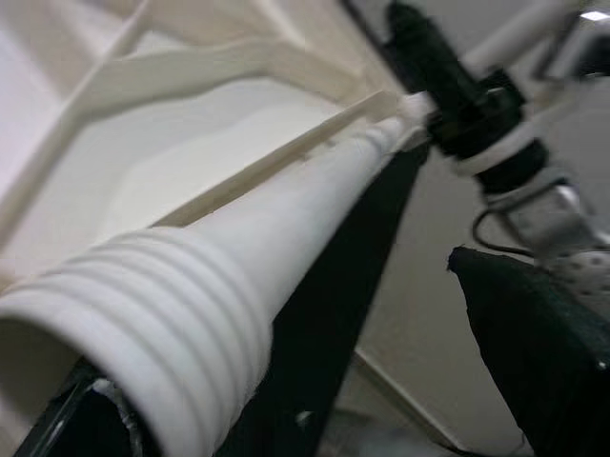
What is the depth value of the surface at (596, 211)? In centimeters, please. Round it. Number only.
28
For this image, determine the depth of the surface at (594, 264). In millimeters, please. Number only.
277
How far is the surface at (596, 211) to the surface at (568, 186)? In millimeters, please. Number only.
33
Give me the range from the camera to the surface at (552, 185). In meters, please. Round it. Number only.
0.27
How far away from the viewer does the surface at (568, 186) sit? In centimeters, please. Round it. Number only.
27
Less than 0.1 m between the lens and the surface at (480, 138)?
No
